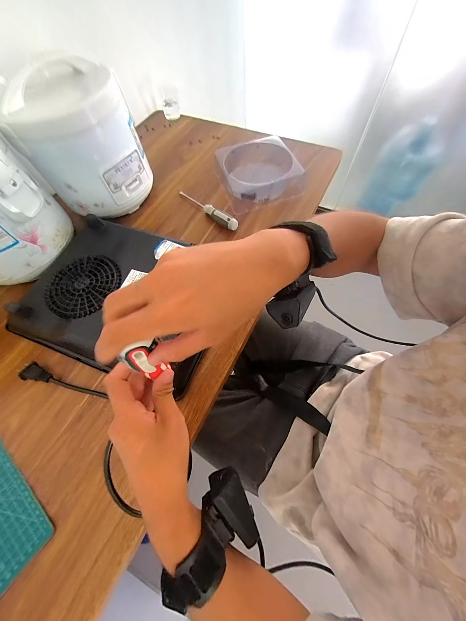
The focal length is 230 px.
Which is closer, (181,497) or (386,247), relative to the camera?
(181,497)

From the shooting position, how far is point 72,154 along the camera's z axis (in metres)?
0.39

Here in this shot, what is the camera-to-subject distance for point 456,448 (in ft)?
0.67

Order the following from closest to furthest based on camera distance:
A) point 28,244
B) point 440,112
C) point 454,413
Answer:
point 454,413, point 28,244, point 440,112

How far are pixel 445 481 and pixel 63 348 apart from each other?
0.50m

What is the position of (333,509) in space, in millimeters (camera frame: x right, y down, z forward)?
(122, 241, 276)

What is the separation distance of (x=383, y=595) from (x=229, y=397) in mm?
354

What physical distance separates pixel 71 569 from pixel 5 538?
0.310 ft

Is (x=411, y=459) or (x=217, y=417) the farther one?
(x=217, y=417)

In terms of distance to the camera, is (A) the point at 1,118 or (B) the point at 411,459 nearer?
(B) the point at 411,459

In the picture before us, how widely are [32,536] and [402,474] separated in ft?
1.44

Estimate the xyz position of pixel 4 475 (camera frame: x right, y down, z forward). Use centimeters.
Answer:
(-31.4, 22.6, 31.2)

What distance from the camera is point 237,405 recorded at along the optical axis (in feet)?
1.66

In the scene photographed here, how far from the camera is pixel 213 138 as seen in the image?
0.66m

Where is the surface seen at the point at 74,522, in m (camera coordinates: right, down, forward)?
(-0.199, 0.267, 0.286)

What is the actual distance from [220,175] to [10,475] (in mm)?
668

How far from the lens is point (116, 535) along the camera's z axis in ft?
0.92

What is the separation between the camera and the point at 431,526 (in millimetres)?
191

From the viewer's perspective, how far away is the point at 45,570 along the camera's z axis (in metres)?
0.27

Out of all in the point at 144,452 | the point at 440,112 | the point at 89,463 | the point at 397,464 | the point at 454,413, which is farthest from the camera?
the point at 440,112

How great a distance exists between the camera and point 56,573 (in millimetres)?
267

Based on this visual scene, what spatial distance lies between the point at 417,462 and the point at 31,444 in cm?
48.6

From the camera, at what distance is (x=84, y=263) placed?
15.87 inches
